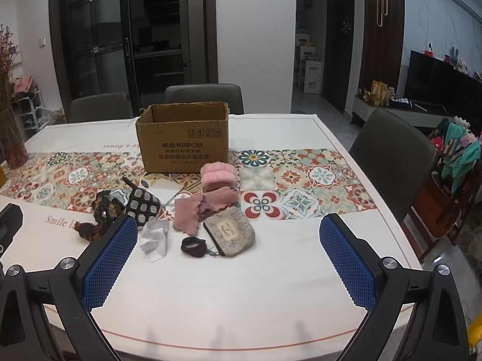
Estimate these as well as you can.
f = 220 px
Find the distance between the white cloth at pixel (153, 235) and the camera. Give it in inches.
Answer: around 15.0 inches
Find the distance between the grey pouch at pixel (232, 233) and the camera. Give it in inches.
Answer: around 16.0 inches
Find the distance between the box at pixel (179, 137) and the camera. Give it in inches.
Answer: around 21.1 inches
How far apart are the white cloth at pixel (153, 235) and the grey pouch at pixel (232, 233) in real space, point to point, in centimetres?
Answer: around 15.0 centimetres
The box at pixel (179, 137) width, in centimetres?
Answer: around 22.9 centimetres
